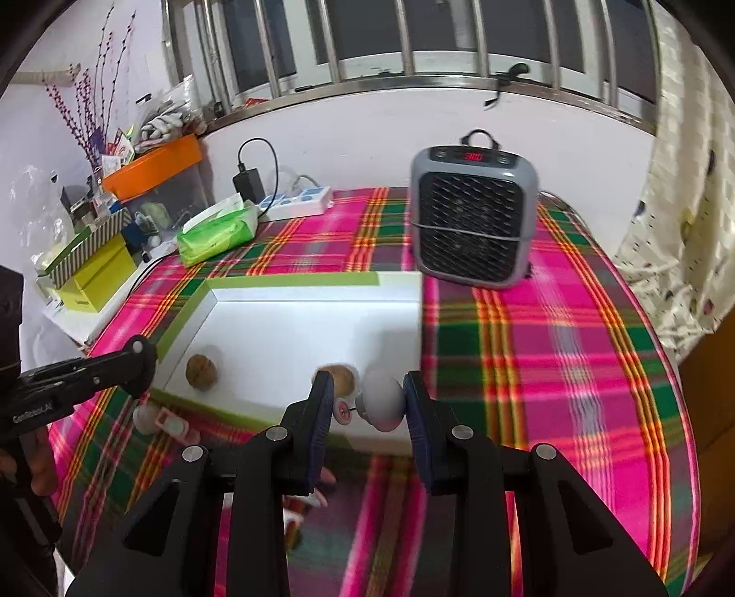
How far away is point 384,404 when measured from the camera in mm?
106

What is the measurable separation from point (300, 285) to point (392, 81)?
0.419 m

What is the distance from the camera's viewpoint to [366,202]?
466 mm

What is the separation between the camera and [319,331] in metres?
0.253

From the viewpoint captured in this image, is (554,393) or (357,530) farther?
(554,393)

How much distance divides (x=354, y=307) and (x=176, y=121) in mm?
575

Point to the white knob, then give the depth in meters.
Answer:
[382, 398], 0.107 meters

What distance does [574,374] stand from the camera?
0.180 metres

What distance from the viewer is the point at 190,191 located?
552 mm

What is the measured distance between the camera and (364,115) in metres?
0.446

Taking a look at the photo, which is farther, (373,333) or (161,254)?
(161,254)

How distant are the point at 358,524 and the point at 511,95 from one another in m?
0.606

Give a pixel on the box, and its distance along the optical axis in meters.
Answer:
[294,280], 0.268 meters

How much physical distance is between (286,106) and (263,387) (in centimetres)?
54.5

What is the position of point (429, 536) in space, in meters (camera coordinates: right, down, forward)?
(0.038, 0.134, 0.123)

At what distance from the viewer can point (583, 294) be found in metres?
0.241

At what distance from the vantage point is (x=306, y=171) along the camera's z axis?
553mm

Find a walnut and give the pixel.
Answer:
(339,374)

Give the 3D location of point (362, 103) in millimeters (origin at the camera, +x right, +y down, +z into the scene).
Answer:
(-5, -385, 429)
